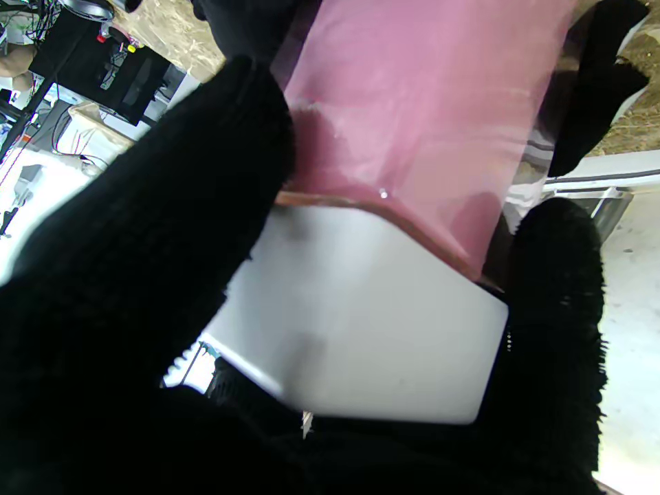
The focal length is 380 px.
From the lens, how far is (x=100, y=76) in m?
2.104

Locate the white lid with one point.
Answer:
(353, 330)

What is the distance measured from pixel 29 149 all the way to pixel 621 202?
2.846 meters

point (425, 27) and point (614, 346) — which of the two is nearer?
point (425, 27)

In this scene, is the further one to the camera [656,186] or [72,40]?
[72,40]

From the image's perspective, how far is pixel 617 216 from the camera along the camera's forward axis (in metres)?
0.429

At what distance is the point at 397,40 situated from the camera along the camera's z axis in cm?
6.8

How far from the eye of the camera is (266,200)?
70 mm

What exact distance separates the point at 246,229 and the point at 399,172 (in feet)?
0.095

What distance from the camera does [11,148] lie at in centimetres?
223.8

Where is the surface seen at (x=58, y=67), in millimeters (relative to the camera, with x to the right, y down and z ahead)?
(-1461, -964, 2012)

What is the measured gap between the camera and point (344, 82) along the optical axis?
7.3cm

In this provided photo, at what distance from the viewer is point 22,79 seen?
2.203 metres

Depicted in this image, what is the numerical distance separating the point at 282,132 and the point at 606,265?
452mm

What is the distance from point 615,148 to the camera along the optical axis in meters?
0.444

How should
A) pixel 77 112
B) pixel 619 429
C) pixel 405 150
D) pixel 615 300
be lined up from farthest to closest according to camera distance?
1. pixel 77 112
2. pixel 615 300
3. pixel 619 429
4. pixel 405 150

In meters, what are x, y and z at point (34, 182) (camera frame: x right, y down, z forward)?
(-2.029, -0.445, 2.568)

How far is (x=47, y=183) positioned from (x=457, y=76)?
128.33 inches
